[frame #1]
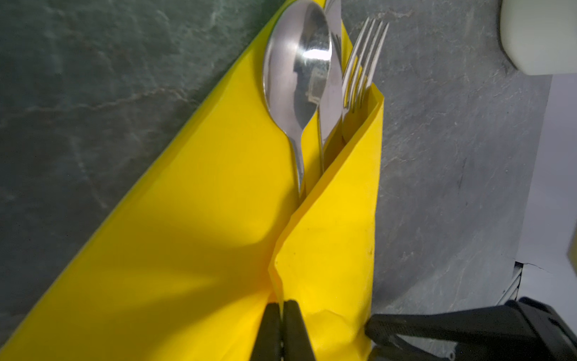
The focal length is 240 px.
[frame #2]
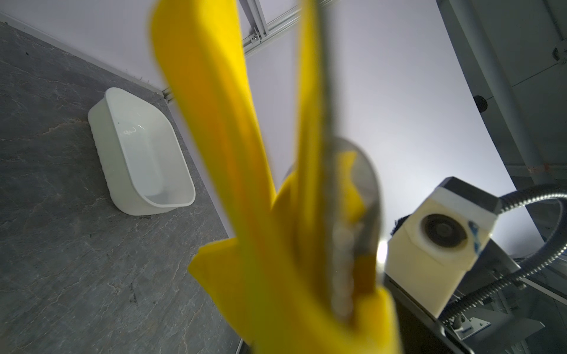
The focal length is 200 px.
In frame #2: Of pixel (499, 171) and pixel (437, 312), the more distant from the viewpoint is pixel (499, 171).
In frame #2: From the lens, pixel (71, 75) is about thirty-eight centimetres away.
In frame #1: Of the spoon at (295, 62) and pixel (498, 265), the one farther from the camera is pixel (498, 265).
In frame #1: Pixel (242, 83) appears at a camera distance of nine centimetres.
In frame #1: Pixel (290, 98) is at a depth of ten centimetres.
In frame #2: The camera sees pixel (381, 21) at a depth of sixty-five centimetres.
